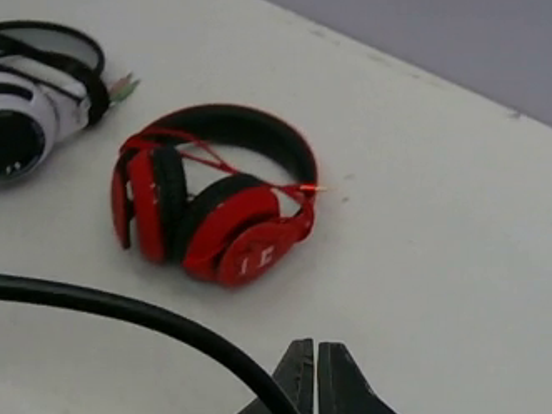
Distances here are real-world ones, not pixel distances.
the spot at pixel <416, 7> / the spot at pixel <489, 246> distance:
10.3 in
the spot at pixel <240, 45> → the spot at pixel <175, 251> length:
12.3 in
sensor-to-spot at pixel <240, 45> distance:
28.1 in
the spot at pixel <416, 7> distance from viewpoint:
26.1 in
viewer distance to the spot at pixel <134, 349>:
19.0 in
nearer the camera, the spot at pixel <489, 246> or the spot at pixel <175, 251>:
the spot at pixel <175, 251>
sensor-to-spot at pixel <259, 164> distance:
23.7 in
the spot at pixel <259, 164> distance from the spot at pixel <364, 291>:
6.2 in
